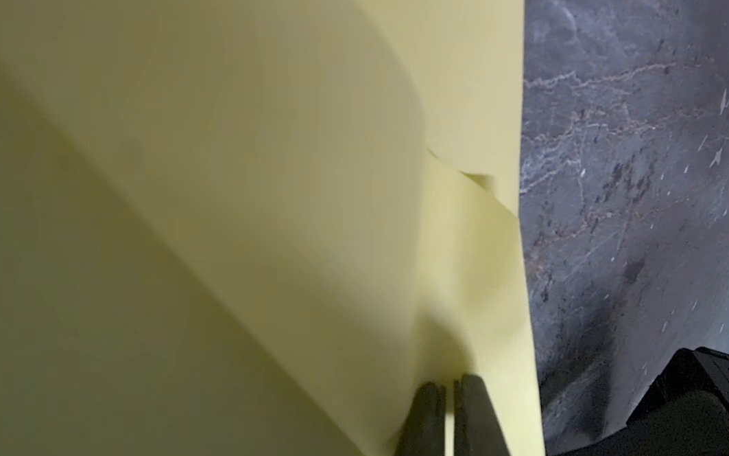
| point (674, 437) farther than point (431, 386) by | 0.034 m |
| point (673, 200) depth estimate | 0.147 m |
| point (652, 435) behind point (408, 428) (depth) | 0.045 m |
| measured depth of point (627, 86) | 0.104 m |
